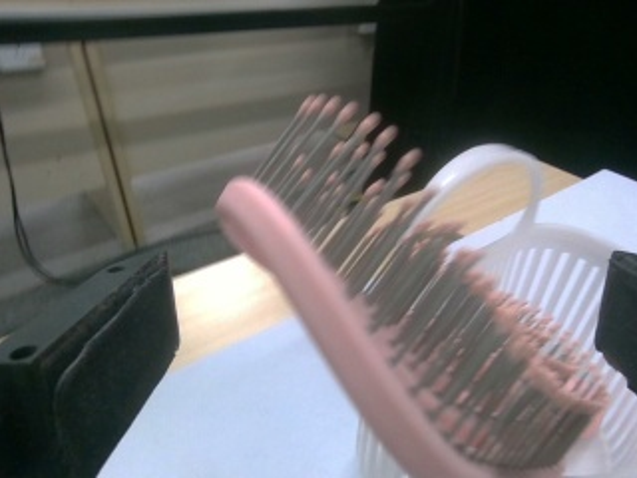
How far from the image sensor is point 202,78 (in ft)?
4.25

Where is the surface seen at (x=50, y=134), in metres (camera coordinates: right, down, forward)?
(-0.673, -0.264, 1.123)

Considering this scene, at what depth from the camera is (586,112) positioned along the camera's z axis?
3.665 ft

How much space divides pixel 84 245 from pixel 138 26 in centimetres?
86.4

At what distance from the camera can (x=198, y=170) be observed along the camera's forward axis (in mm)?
1526

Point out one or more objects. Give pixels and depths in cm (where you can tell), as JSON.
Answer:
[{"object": "basket", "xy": [556, 269], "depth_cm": 20.9}, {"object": "hairbrush", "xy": [419, 329]}]

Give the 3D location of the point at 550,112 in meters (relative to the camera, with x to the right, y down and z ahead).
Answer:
(0.672, -0.366, 1.209)

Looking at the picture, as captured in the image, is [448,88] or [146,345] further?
[448,88]

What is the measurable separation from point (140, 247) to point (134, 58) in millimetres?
588

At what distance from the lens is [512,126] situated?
1336mm

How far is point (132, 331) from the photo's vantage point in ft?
0.25

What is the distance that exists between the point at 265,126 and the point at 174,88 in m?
0.34

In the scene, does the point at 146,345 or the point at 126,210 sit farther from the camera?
the point at 126,210

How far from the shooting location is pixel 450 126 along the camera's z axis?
1413 millimetres

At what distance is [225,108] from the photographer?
1390 mm

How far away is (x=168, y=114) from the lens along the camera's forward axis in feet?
4.23

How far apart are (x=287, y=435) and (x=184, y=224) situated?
1.44m

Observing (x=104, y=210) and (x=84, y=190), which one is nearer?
(x=84, y=190)
